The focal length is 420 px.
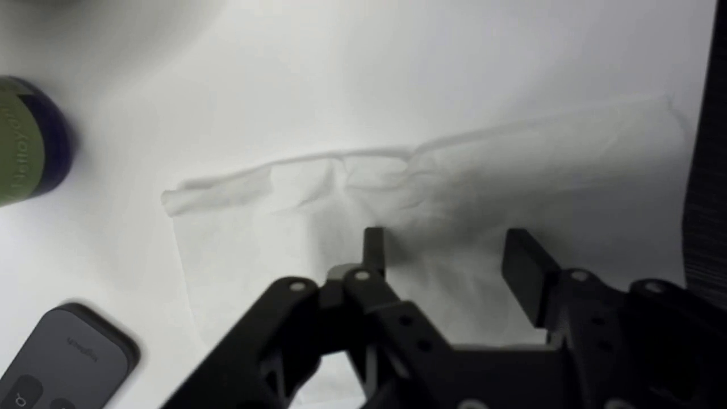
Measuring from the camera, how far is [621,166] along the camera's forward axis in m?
0.160

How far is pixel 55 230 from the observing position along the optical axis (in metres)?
0.190

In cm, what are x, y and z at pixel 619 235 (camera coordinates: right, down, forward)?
(10.1, 1.2, 16.7)

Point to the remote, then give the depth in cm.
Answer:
(68, 370), 19.8 cm

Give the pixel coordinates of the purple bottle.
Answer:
[34, 141]

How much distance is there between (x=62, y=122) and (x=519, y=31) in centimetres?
18.5

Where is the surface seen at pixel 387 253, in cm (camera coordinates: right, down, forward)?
(0.9, 2.0, 17.8)

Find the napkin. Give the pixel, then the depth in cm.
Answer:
(238,250), 18.4 cm

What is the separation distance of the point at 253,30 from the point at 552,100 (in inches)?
4.60

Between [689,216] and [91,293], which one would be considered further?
[91,293]

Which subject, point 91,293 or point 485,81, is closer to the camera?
point 485,81

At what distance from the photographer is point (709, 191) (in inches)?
6.26

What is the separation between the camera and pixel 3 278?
0.198m

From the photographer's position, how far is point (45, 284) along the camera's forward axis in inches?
7.77

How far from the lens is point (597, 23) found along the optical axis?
0.149m

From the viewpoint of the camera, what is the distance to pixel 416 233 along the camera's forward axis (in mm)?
175

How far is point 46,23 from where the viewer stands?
166 mm

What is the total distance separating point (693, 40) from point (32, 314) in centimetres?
30.4

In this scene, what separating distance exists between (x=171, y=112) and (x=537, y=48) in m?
0.145

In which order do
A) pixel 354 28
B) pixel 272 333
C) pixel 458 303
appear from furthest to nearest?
pixel 458 303
pixel 354 28
pixel 272 333
